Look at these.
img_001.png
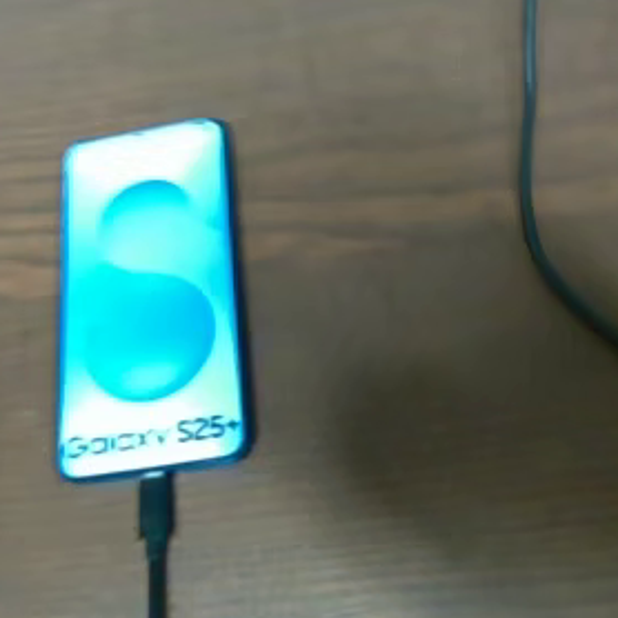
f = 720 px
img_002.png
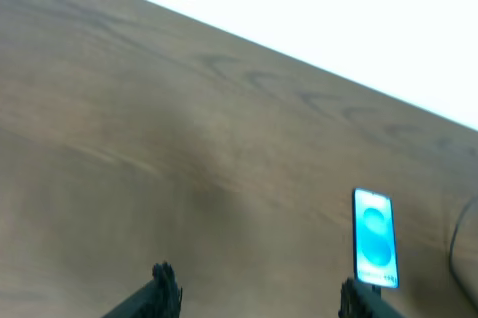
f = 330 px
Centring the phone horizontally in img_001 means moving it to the right.
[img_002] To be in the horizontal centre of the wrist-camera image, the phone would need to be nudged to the left.
